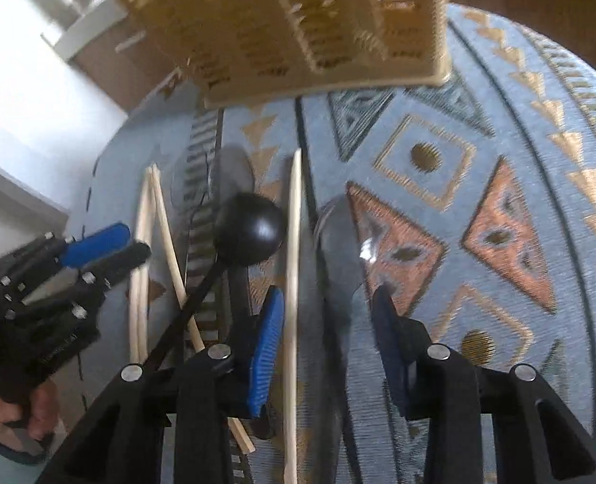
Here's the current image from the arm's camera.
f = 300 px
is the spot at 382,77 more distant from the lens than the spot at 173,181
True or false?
false
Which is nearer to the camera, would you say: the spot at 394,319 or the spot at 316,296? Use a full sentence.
In the comparison between the spot at 394,319 and the spot at 316,296, the closer to the camera is the spot at 394,319.
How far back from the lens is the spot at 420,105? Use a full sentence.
Seen from the camera, the spot at 420,105 lies at a depth of 15.3 cm.
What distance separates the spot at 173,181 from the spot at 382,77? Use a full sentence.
The distance from the spot at 173,181 to the spot at 382,77 is 16.1 cm.
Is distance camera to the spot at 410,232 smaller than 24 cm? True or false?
true
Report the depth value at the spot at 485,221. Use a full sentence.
The spot at 485,221 lies at roughly 12.4 cm from the camera.
